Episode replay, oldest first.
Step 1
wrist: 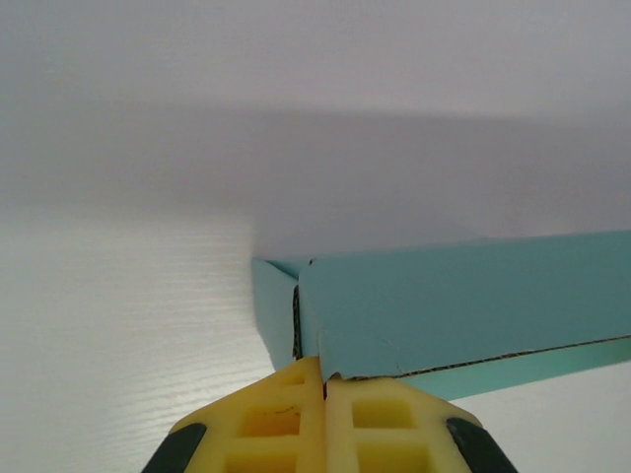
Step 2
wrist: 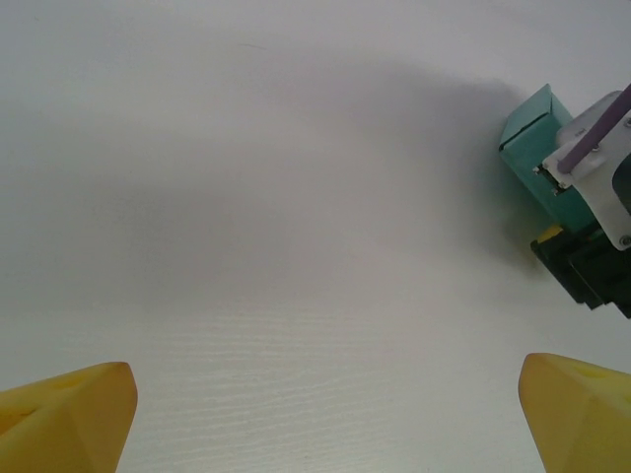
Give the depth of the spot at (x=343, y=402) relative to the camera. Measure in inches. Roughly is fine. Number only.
9
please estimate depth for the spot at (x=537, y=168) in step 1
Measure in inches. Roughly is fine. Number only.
10
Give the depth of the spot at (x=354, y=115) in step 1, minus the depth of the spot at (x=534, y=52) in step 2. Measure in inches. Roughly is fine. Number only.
-9
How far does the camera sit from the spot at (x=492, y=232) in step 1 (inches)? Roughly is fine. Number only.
10
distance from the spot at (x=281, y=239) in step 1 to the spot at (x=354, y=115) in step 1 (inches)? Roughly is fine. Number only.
3
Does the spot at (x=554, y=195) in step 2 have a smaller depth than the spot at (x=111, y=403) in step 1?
No.
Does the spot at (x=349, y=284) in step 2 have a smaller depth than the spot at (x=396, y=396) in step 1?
No.
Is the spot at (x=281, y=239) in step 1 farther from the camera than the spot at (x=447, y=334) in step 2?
No.
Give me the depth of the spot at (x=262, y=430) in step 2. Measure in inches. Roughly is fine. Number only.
9
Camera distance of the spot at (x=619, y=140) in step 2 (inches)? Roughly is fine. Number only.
9
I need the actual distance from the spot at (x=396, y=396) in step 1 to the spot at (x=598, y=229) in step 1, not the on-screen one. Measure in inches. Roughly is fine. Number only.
11
